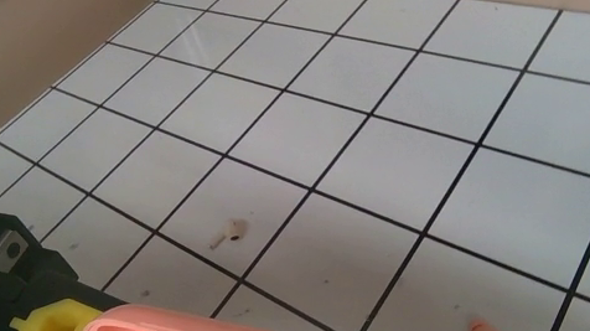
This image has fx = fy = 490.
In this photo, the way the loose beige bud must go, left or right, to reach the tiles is right.
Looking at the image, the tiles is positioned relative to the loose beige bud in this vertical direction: up.
